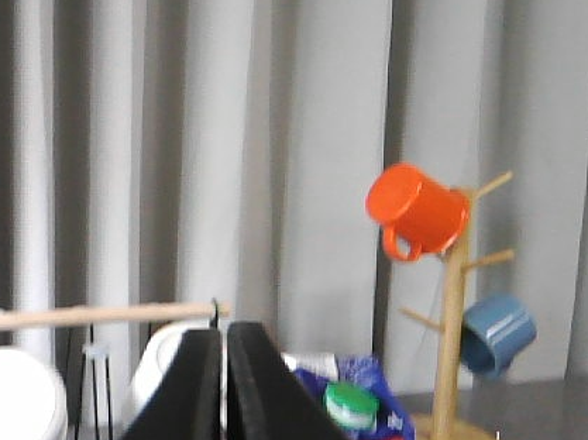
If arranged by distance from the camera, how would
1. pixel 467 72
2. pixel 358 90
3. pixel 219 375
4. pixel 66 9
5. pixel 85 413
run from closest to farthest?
pixel 219 375 → pixel 66 9 → pixel 85 413 → pixel 358 90 → pixel 467 72

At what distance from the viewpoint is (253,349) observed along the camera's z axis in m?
0.107

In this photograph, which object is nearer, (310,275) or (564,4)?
(310,275)

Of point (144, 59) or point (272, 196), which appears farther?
point (272, 196)

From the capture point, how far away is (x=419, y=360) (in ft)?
2.966

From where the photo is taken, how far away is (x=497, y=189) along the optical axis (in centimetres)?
95.0

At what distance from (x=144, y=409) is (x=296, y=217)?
729 mm

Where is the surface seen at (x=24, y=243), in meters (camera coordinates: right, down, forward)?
(-0.271, 0.024, 0.678)

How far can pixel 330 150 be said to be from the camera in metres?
0.800

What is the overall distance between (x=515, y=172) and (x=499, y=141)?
1.82 inches

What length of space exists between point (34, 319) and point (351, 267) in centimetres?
39.7

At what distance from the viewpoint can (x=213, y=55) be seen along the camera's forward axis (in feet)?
2.346

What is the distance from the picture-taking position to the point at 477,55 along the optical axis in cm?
83.8

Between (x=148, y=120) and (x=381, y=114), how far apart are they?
266 mm

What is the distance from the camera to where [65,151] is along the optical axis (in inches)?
27.67

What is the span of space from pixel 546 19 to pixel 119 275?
61.2 centimetres

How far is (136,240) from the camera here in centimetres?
72.5

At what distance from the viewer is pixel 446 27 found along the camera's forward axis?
830mm

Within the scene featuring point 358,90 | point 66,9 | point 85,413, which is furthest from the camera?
point 358,90

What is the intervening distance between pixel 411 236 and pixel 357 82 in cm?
21.5

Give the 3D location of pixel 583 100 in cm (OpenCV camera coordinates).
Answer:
(36.9, -15.4, 92.3)

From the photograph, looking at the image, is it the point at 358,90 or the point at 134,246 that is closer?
the point at 134,246

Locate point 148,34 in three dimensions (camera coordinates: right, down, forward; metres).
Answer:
(-0.154, -0.197, 0.720)
